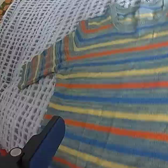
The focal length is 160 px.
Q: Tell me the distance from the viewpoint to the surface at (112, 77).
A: Approximately 29.5 cm.
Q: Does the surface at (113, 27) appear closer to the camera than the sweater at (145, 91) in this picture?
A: No.
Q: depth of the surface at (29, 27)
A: Approximately 71.2 cm.
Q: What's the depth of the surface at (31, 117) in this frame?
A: Approximately 40.6 cm.
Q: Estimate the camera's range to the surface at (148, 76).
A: Approximately 24.5 cm.
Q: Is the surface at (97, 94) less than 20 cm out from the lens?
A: No.
